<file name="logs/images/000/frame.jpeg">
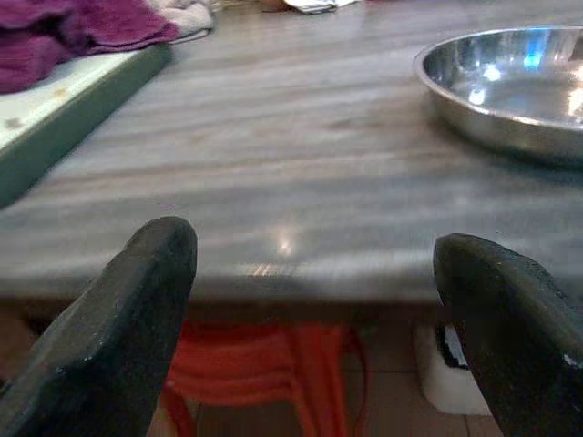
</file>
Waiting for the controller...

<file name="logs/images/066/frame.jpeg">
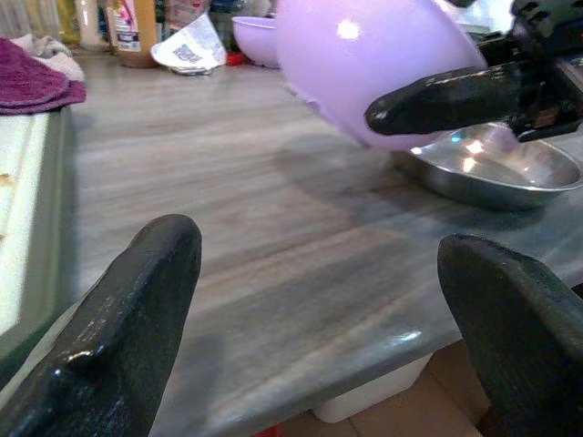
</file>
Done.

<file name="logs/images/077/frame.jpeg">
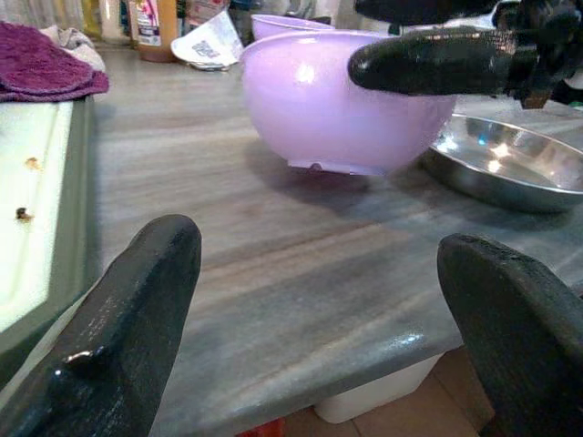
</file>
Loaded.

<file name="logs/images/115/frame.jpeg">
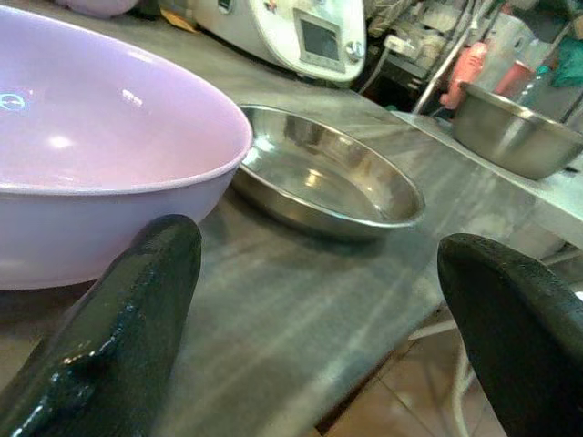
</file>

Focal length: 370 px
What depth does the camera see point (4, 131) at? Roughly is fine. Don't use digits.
sixteen centimetres
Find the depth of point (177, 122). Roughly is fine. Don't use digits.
eighteen centimetres
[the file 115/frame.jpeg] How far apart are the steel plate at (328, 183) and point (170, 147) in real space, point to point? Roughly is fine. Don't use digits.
fifteen centimetres
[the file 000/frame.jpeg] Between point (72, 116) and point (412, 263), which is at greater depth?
point (72, 116)
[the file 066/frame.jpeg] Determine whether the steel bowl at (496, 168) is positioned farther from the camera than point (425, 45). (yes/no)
yes
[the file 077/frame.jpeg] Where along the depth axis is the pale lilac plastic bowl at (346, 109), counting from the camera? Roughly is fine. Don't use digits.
eighteen centimetres
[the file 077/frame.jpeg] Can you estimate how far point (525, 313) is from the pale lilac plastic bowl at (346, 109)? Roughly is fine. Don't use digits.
fourteen centimetres
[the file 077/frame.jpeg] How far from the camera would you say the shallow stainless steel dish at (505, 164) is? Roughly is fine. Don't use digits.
thirty-four centimetres
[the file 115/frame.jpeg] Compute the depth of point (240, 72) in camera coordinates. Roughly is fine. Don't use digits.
fifty-one centimetres
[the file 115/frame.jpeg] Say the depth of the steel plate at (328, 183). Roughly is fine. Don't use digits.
twenty-nine centimetres
